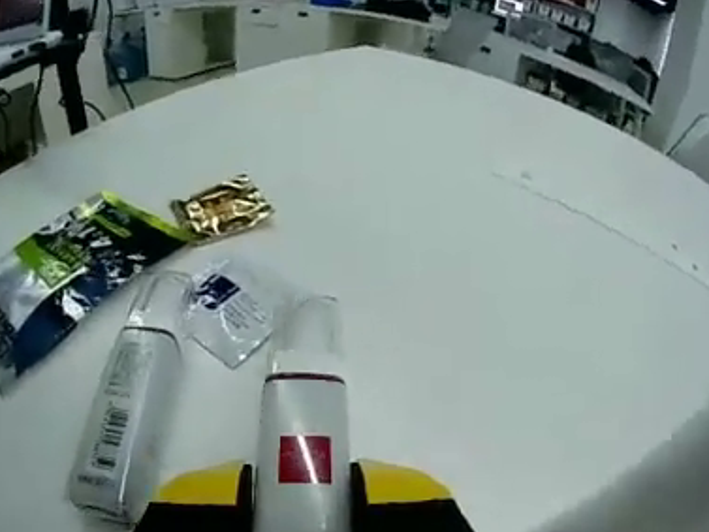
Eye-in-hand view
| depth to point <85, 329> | 18.4cm |
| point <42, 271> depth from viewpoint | 20.6cm |
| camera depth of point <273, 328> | 20.6cm |
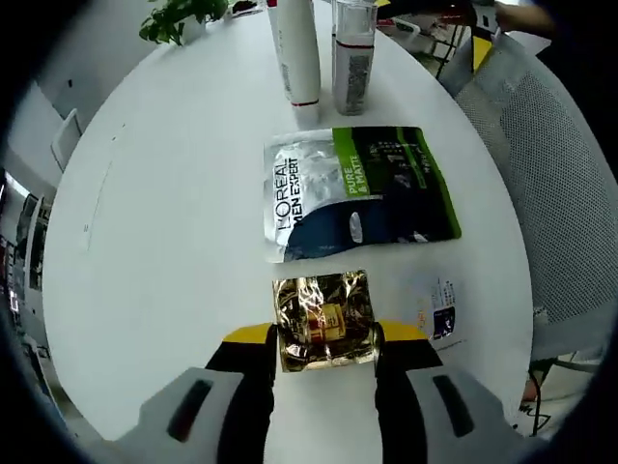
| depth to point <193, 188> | 17.2cm |
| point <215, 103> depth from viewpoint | 21.4cm |
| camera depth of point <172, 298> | 14.1cm |
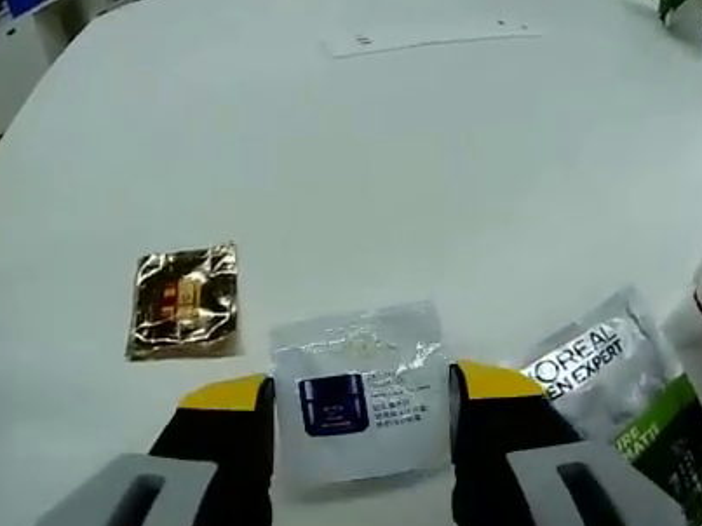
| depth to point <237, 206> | 22.0cm |
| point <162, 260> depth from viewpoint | 19.9cm |
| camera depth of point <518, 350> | 16.2cm |
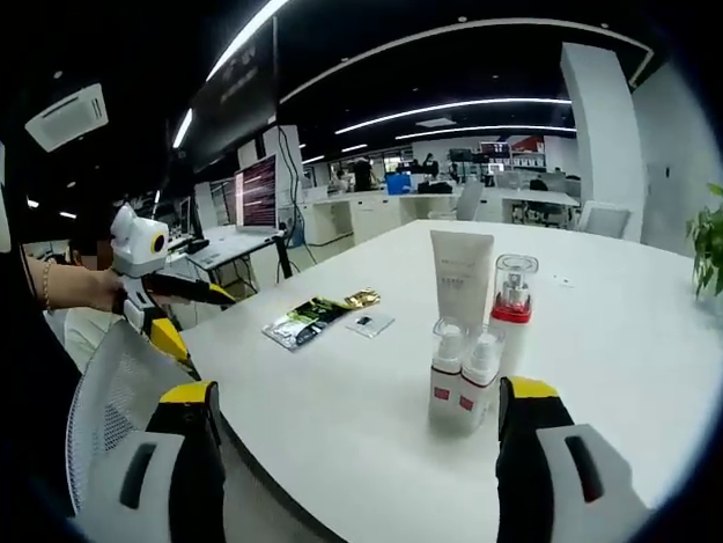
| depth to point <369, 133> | 517.1cm |
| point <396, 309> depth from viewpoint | 46.5cm |
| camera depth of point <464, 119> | 464.9cm |
